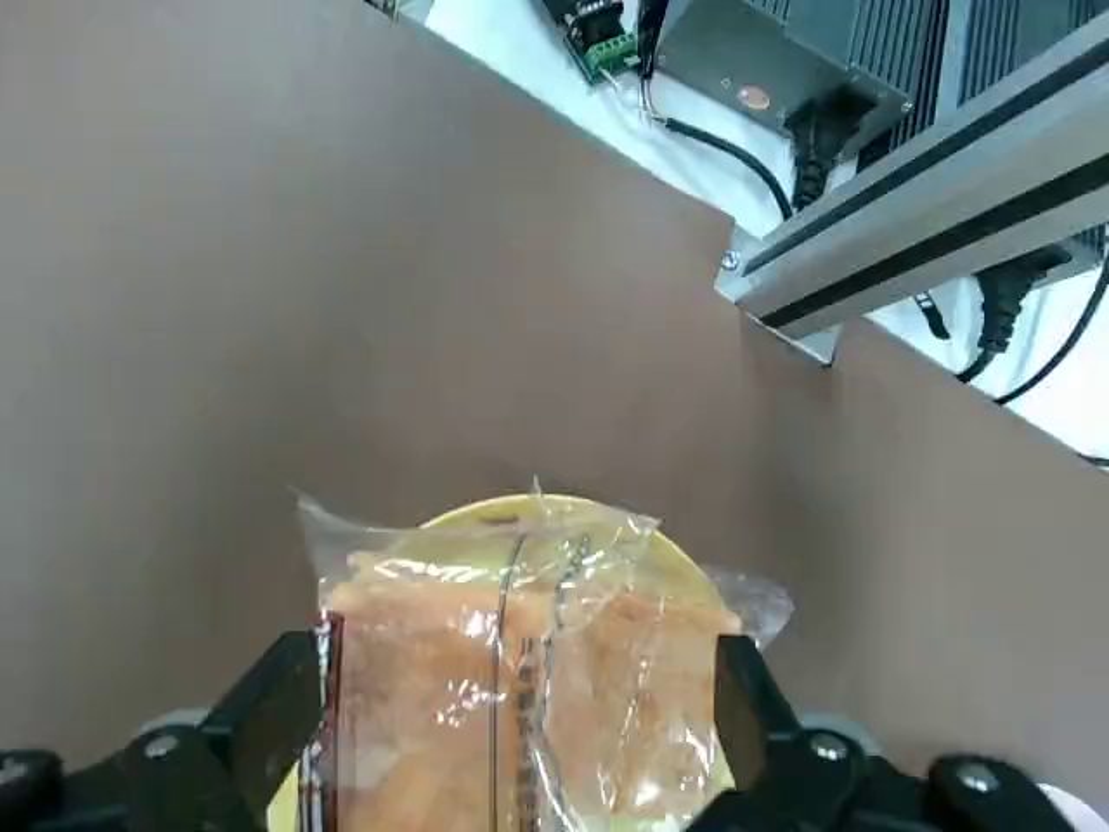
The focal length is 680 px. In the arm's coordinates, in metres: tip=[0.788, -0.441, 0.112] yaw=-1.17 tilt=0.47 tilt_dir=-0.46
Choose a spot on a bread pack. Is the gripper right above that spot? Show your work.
Bread pack: pixel (518, 650)
Going straight down, the gripper lands at: (495, 630)
Error right in the image ≈ 0.007 m
Error up in the image ≈ -0.006 m
Image right, in the arm's axes = (cos(yaw), sin(yaw)) = (cos(-1.17), sin(-1.17)) = (0.390, -0.921)
Image up, in the arm's axes = (-sin(yaw), cos(yaw)) = (0.921, 0.390)
Move = error right × image right + error up × image up = 0.007 × (0.390, -0.921) + (-0.006) × (0.921, 0.390) = (-0.003, -0.009) m
Goal = tip + move = (0.788, -0.441) + (-0.003, -0.009) = (0.785, -0.450) m
Distance to move = √((-0.003)² + (-0.009)²) = 0.009 m
Lined up (within 0.02 m)? 0.009 < 0.02, so yes
